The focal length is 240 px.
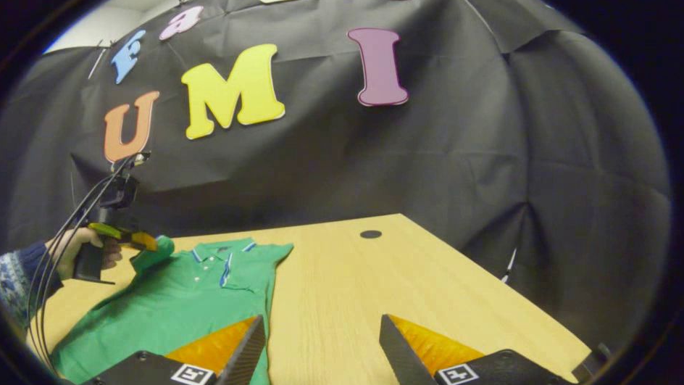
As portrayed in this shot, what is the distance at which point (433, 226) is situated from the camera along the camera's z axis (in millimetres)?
649

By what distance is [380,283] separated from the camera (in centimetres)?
34.0

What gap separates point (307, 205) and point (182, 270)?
40.9 centimetres

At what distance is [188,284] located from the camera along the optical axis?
0.330 meters

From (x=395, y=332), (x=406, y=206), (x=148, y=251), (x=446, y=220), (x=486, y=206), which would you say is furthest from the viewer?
(x=406, y=206)

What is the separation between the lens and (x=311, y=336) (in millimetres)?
227

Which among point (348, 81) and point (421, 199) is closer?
point (348, 81)

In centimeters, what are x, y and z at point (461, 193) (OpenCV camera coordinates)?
(34.4, -0.7, 60.1)

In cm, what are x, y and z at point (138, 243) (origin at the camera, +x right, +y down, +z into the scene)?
(-37.0, 9.1, 29.1)

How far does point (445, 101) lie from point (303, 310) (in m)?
0.684

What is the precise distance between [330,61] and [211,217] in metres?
0.660

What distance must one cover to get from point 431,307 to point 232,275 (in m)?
0.345

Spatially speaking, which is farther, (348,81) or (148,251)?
(348,81)

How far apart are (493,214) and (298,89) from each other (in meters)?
0.678

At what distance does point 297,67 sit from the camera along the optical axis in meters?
0.583

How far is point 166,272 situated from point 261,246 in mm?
240

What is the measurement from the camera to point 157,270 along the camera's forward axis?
360 mm

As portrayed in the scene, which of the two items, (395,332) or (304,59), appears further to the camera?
(304,59)

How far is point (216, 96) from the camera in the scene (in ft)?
1.946

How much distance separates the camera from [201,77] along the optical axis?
580 millimetres

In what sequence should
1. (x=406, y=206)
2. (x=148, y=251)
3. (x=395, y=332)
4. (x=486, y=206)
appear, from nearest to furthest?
1. (x=395, y=332)
2. (x=148, y=251)
3. (x=486, y=206)
4. (x=406, y=206)

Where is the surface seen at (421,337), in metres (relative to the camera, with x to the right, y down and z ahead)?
(0.046, 0.087, 0.098)

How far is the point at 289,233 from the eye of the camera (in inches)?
23.99
